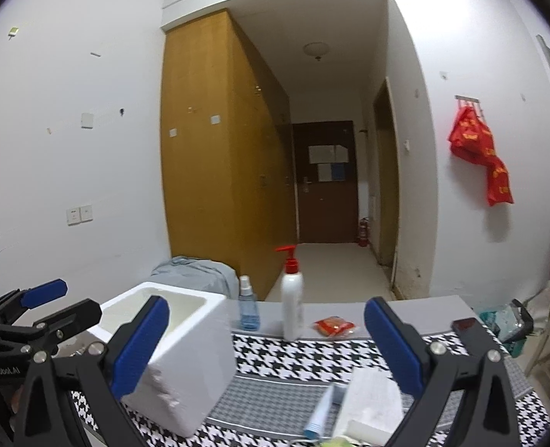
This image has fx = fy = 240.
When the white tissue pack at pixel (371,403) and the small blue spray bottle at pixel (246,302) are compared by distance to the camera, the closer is the white tissue pack.
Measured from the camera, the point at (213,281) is 1384 mm away.
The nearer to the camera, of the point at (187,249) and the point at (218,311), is the point at (218,311).
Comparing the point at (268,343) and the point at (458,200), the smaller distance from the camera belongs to the point at (268,343).
